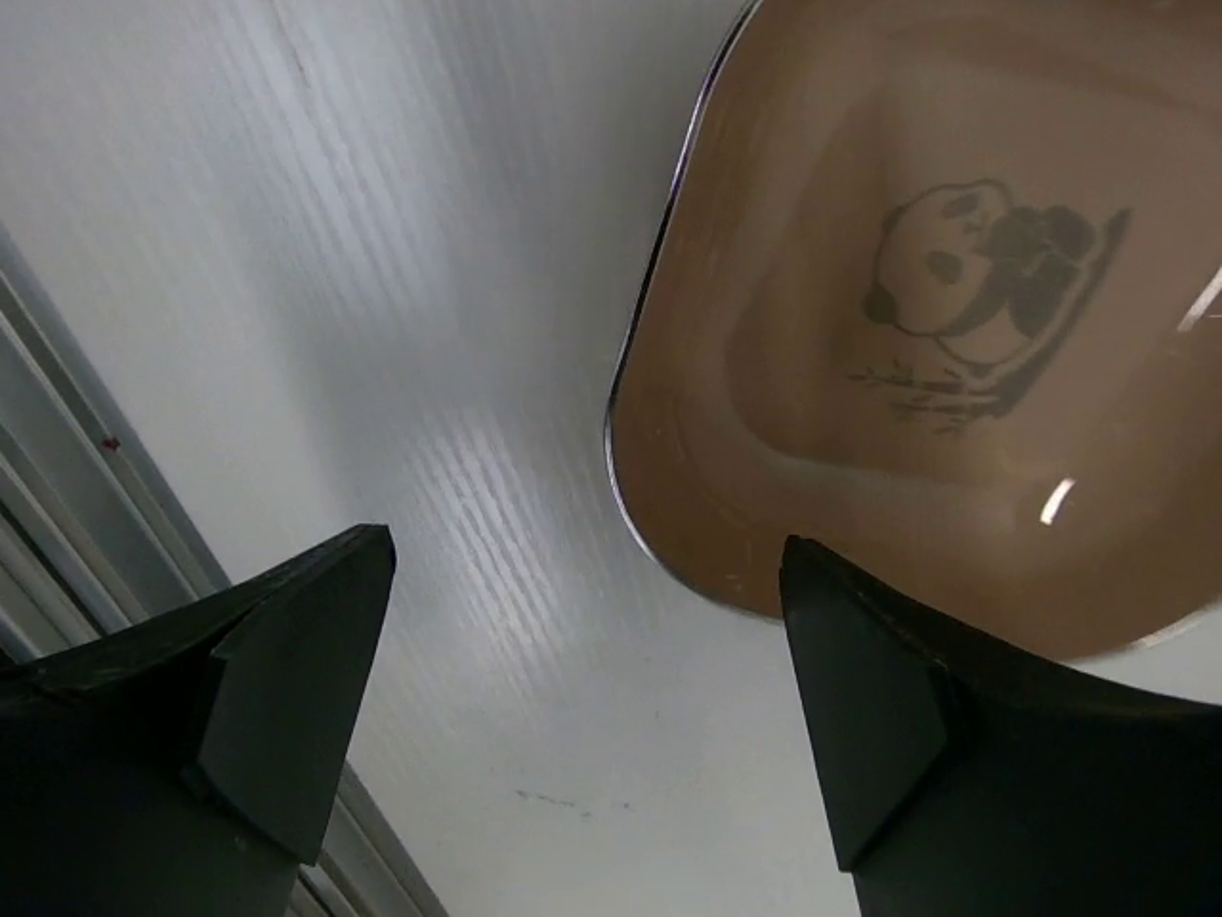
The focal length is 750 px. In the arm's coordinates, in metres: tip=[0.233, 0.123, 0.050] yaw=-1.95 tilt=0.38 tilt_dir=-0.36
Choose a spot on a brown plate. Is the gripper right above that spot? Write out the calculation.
Brown plate: pixel (923, 348)
Where the gripper would land: (590, 444)
Offset right in the picture ≈ 0.076 m
Offset up in the picture ≈ 0.028 m
Picture right, in the arm's axes = (cos(yaw), sin(yaw)) = (cos(-1.95), sin(-1.95)) = (-0.370, -0.929)
Picture up, in the arm's axes = (-sin(yaw), cos(yaw)) = (0.929, -0.370)
Move = offset right · picture right + offset up · picture up = 0.076 · (-0.370, -0.929) + 0.028 · (0.929, -0.370) = (-0.002, -0.081) m
Target = tip + move = (0.233, 0.123) + (-0.002, -0.081) = (0.231, 0.042) m
Distance to move = √((-0.002)² + (-0.081)²) = 0.081 m
Lined up (within 0.02 m)? 0.081 ≥ 0.02, so no
